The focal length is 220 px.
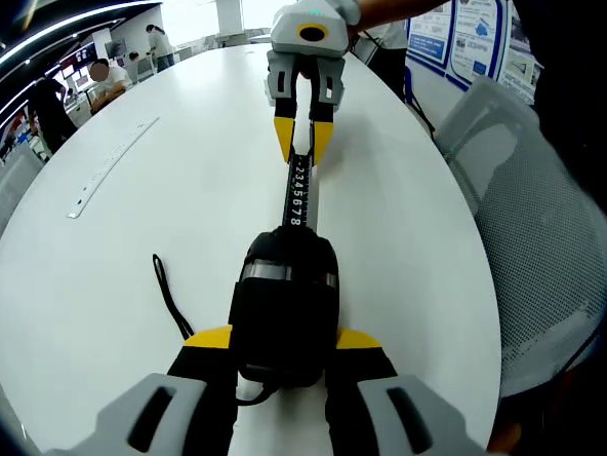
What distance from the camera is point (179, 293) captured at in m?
0.173

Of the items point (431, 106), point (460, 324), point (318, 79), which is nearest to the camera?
point (460, 324)

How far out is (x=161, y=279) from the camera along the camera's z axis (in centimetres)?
17.2

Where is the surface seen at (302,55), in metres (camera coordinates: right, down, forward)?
(0.004, -0.195, 0.192)

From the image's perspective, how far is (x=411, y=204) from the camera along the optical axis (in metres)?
0.243

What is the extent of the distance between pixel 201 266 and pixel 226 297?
42 mm

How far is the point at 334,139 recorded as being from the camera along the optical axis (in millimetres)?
323

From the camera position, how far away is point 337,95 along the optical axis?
0.203 m

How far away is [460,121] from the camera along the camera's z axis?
0.315 meters

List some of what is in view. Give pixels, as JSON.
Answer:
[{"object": "grey mesh chair", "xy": [537, 258]}]

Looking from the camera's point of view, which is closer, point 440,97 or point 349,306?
point 349,306

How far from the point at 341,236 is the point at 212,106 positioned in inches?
17.21

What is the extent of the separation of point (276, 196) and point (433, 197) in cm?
20.5

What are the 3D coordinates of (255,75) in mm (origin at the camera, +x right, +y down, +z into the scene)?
(-139, -478, 553)

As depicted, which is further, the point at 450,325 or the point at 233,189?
the point at 233,189

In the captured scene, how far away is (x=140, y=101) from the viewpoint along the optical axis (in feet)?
1.739

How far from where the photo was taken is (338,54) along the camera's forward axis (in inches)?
7.02

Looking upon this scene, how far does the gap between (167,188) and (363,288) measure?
27.2cm
